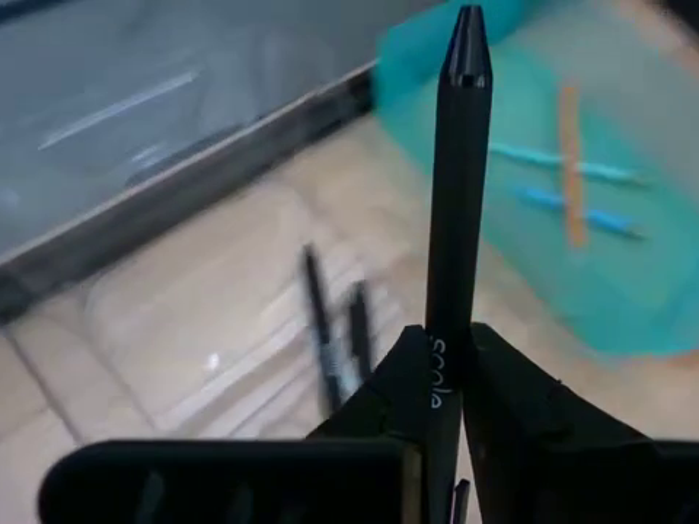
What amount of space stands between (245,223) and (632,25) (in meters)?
0.410

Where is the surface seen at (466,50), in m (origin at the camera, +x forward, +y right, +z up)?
(0.079, 0.020, 0.036)

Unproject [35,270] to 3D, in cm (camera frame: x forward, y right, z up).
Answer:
(24.6, -15.4, -0.4)

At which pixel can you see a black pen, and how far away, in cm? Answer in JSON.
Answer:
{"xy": [453, 189], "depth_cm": 8.5}

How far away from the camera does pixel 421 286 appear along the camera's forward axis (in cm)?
28.7

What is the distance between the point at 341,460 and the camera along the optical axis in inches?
1.37

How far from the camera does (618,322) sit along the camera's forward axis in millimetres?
267

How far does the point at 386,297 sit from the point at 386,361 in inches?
7.79

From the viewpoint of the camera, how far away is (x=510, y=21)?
0.370m

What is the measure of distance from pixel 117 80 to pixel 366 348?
22.4cm

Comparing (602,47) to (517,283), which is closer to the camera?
(517,283)

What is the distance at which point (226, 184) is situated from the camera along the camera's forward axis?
11.23 inches

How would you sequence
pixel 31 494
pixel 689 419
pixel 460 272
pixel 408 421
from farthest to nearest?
pixel 689 419
pixel 31 494
pixel 460 272
pixel 408 421

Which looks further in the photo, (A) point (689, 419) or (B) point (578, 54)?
(B) point (578, 54)

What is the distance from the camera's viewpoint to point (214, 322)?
10.06 inches

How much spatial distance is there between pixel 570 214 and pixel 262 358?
23.1cm

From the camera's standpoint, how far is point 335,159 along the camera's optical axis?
31.1 cm

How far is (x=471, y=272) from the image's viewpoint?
0.091 meters
